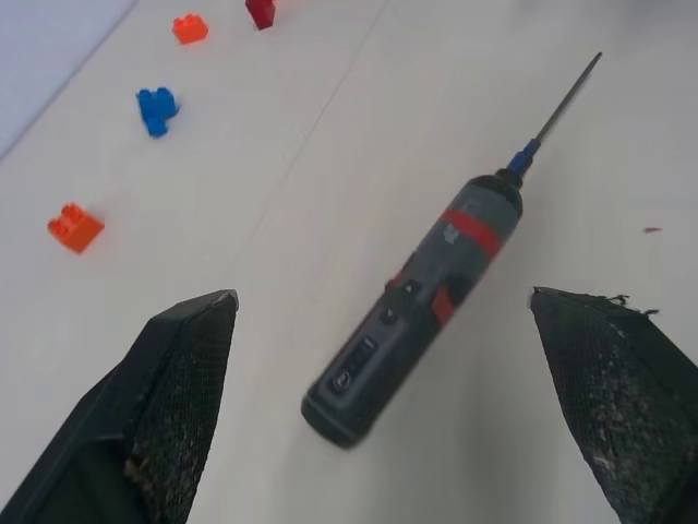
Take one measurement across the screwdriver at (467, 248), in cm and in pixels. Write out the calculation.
True size ≈ 3.1 cm
Edges: (435, 225), (488, 264)
Size in the image = √((488 - 435)² + (264 - 225)²) = 66 px
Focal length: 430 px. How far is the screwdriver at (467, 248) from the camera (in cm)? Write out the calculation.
Depth = focal length · true size / size in the image = 430 · 3.1 / 66 = 20.2 cm
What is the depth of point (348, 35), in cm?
38.0
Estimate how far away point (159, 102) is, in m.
0.388
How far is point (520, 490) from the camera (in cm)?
17.7
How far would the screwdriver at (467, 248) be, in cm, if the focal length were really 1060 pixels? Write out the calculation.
Depth = focal length · true size / size in the image = 1060 · 3.1 / 66 = 49.8 cm
